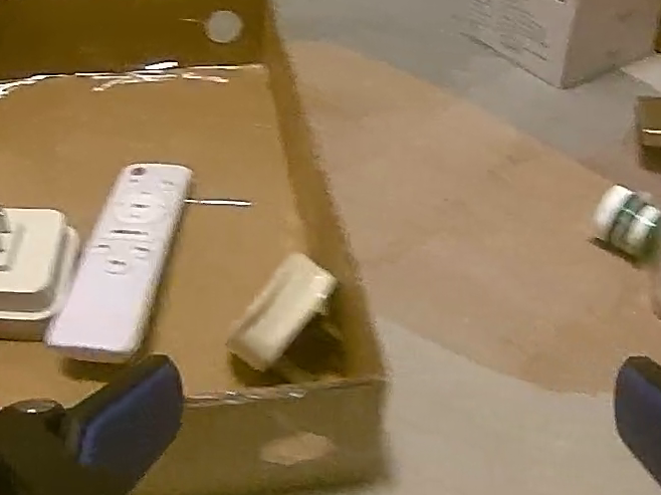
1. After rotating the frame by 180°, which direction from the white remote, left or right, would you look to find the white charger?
Right.
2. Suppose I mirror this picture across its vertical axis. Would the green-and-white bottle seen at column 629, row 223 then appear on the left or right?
Left.
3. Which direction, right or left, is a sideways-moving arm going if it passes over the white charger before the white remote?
Right.
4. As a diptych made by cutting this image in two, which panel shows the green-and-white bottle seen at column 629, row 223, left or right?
Right.
